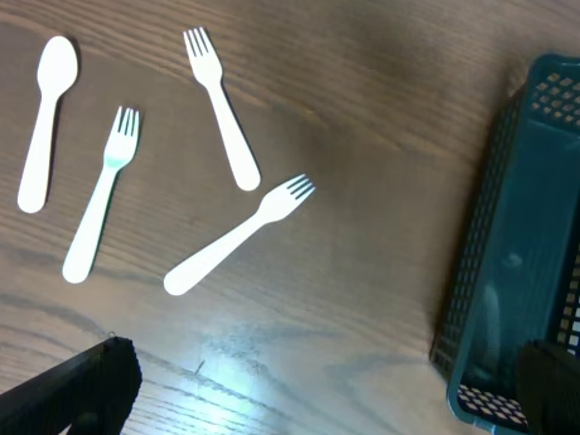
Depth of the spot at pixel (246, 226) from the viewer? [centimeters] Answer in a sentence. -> Measured from the camera, the spot at pixel (246, 226) is 37.9 centimeters away.
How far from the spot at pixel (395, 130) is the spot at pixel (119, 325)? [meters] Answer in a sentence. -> The segment joining the spot at pixel (119, 325) and the spot at pixel (395, 130) has a length of 0.310 meters.
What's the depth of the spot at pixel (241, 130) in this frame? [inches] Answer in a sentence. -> The range from the camera to the spot at pixel (241, 130) is 15.3 inches.
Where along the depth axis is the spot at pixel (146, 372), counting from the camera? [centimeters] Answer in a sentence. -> From the viewpoint of this photo, the spot at pixel (146, 372) is 36.8 centimeters away.
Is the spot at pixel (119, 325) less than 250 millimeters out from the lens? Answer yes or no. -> no
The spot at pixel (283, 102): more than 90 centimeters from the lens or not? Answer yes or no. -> no
